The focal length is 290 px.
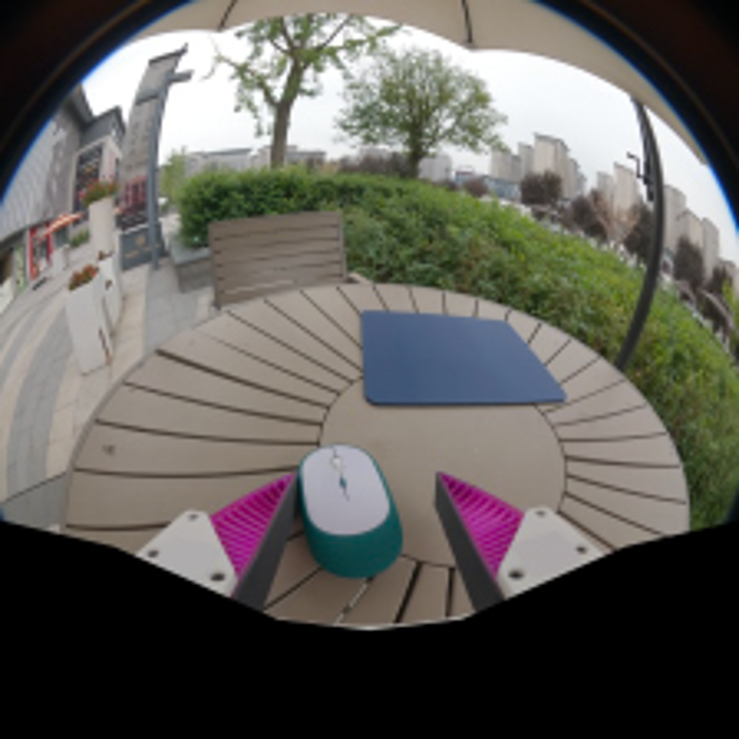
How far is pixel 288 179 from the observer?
259.6 centimetres

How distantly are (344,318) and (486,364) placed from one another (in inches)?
8.36

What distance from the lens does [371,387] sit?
292 millimetres

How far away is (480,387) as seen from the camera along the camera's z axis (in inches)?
12.02

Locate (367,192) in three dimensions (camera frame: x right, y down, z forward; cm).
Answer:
(-2.4, -199.7, 285.5)

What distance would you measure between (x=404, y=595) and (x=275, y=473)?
13.0 cm

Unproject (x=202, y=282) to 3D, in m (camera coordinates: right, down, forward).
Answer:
(-1.655, -0.856, 2.422)

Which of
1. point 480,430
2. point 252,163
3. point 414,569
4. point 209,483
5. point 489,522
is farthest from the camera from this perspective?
point 252,163

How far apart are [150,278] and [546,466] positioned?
4.087m

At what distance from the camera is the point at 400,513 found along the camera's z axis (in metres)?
0.185

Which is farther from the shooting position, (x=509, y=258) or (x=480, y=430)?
(x=509, y=258)

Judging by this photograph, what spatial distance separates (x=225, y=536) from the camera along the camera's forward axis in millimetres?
84

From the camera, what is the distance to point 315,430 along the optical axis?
0.800 feet

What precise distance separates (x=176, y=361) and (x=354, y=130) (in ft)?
17.922

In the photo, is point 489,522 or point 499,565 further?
point 489,522

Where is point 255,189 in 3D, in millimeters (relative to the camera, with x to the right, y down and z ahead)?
(-1213, -1898, 2453)

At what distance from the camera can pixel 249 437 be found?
229mm

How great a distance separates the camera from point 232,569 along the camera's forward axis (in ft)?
0.213

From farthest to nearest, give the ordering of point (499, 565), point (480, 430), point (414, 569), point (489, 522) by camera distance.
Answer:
point (480, 430), point (414, 569), point (489, 522), point (499, 565)

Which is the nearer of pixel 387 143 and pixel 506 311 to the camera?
pixel 506 311

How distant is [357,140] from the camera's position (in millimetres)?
3917

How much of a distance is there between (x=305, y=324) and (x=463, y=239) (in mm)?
1760

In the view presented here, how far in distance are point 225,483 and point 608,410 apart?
44.6 centimetres
